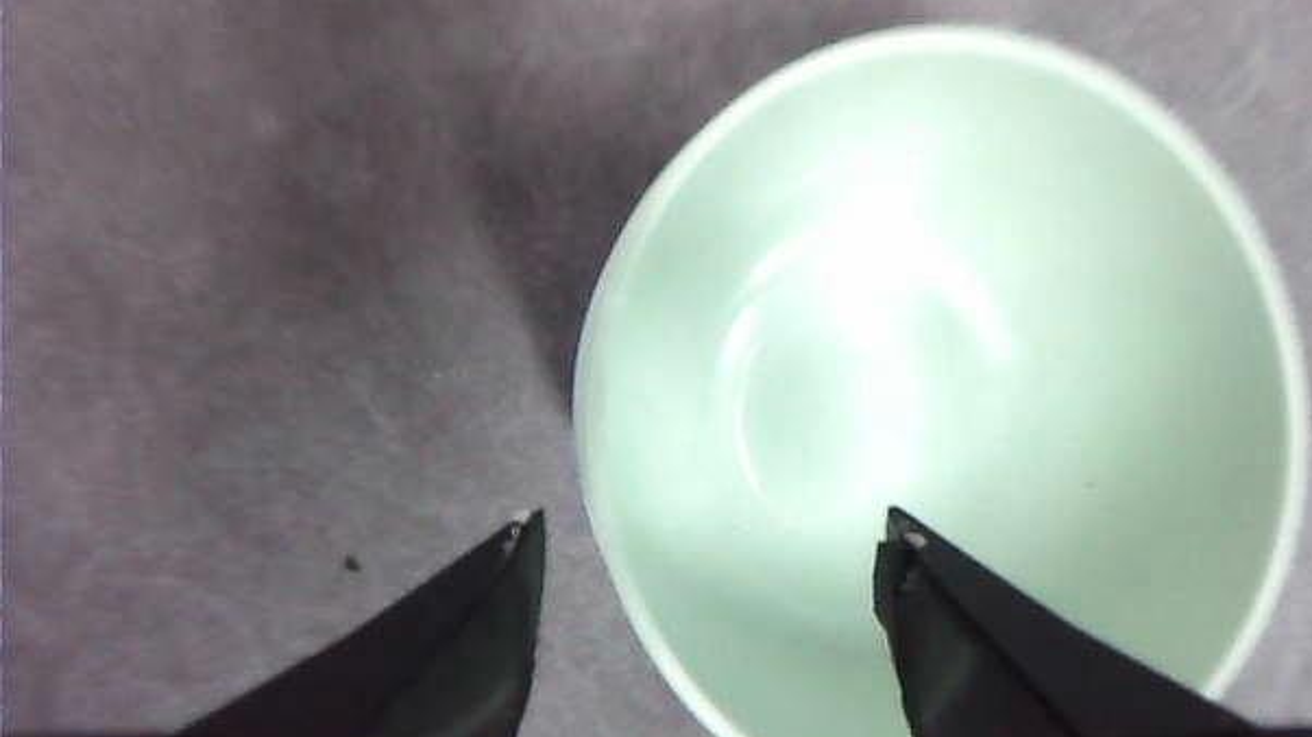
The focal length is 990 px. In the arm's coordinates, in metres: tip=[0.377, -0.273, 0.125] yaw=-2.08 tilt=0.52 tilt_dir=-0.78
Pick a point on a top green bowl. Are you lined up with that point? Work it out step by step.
Top green bowl: at (942, 278)
Going straight down, the gripper lands at: (657, 522)
Error right in the image ≈ 0.075 m
Error up in the image ≈ 0.060 m
Image right, in the arm's axes = (cos(yaw), sin(yaw)) = (cos(-2.08), sin(-2.08)) = (-0.487, -0.873)
Image up, in the arm's axes = (-sin(yaw), cos(yaw)) = (0.873, -0.487)
Move = error right · image right + error up · image up = 0.075 · (-0.487, -0.873) + 0.060 · (0.873, -0.487) = (0.016, -0.095) m
New position = tip + move = (0.377, -0.273) + (0.016, -0.095) = (0.393, -0.368) m
Length of the move = √(0.016² + (-0.095)²) = 0.096 m
Lined up (within 0.02 m)? 0.096 ≥ 0.02, so no
